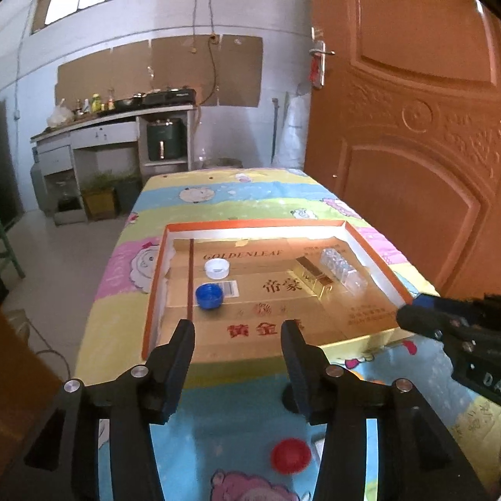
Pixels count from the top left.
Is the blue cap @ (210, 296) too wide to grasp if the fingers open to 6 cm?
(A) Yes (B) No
B
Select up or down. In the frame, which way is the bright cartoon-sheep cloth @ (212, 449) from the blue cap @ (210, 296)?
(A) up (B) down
B
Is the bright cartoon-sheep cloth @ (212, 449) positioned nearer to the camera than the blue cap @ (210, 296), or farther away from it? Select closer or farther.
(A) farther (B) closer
B
